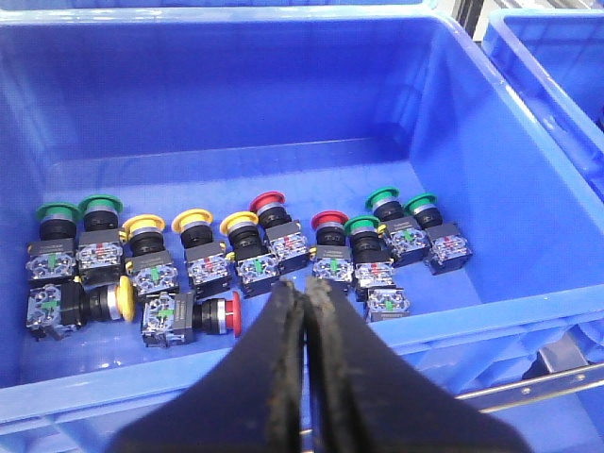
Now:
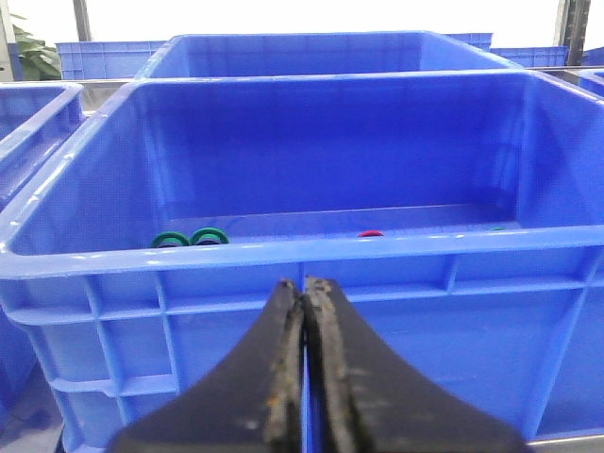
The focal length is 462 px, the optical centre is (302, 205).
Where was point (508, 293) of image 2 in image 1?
hidden
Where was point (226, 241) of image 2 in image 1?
[121, 207]
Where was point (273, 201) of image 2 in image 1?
[169, 141]
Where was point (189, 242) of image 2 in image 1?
[79, 212]
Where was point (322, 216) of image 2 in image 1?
[223, 156]
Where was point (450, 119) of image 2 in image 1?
[356, 62]
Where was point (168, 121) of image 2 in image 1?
[31, 66]
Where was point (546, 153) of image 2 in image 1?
[443, 111]
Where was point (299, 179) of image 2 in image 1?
[197, 121]
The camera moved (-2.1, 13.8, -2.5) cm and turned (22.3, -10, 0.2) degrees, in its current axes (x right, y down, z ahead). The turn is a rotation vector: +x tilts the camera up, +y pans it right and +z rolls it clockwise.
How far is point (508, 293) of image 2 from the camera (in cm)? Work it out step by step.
Same point in image 1: hidden, so can't triangulate
Depth by eye ≈ 22.7 cm
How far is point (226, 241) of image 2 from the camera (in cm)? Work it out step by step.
Same point in image 1: (121, 207)
Lens distortion: small
Corrected for the turn = (121, 207) rotated by (-22.3, 10, -0.2) degrees = (200, 393)
Disparity in y = 393 - 241 = 152 px
Pixels from centre = 393 - 205 = 188 px
Depth = (focal length × move down - pixels from centre × move ahead) / disparity = (462 × 13.8 - 188 × (-2.5)) / 152 = (6375.6 - (-470)) / 152 = 6845.6 / 152 = 45.0 cm
